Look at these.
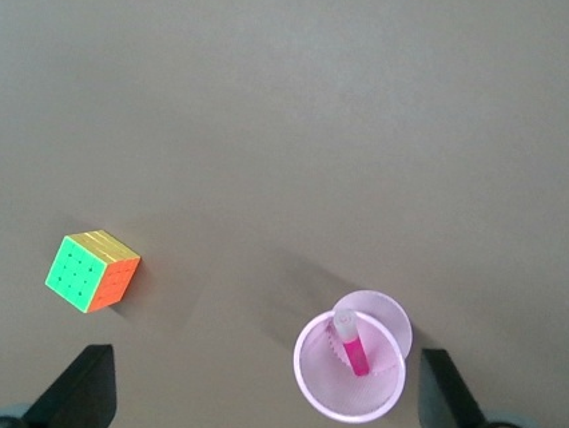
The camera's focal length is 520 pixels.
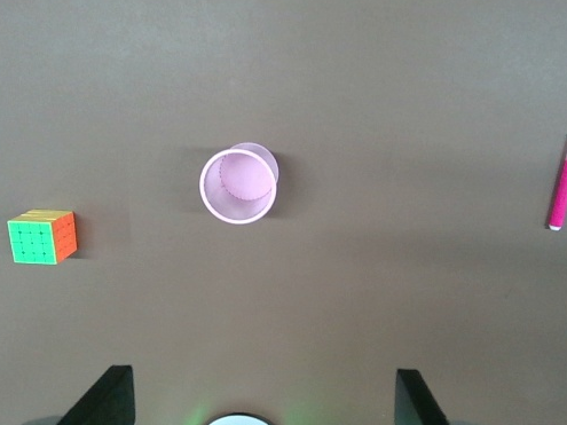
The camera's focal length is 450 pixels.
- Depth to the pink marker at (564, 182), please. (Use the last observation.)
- ~59.2 cm
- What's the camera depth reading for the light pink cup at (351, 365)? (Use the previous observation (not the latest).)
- ~48.3 cm
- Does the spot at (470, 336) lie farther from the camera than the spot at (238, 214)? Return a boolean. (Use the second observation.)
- true
